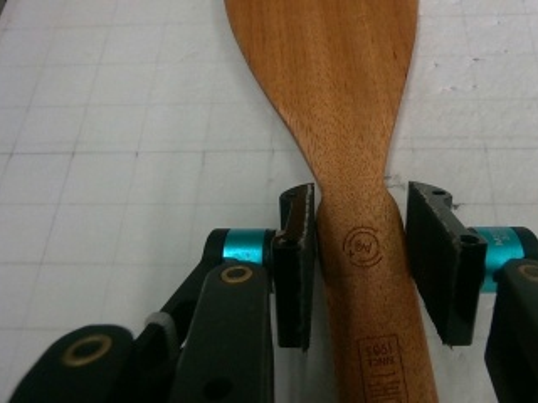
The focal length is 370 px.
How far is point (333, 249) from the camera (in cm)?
9.1
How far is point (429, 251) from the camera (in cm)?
7.8
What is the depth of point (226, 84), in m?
0.136
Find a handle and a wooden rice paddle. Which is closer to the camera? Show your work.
Handle: at (382, 360), depth ~ 8.0 cm
Wooden rice paddle: at (325, 47), depth ~ 11.9 cm
Depths: 8.0 < 11.9
Closer: handle
